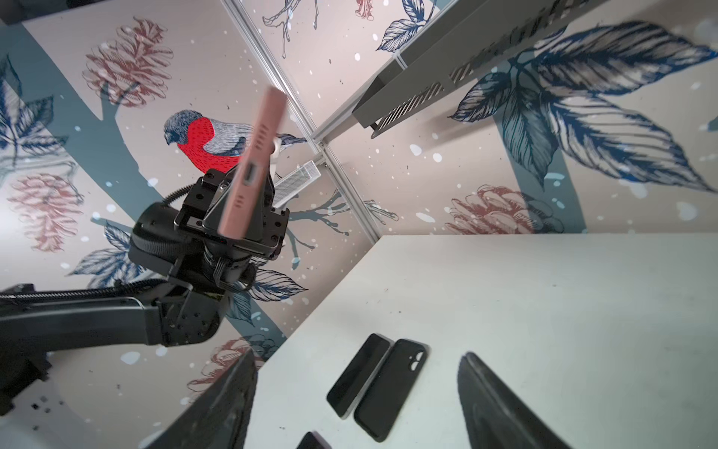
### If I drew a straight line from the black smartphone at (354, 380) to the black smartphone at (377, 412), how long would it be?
0.080 m

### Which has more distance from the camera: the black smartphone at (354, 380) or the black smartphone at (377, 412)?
The black smartphone at (354, 380)

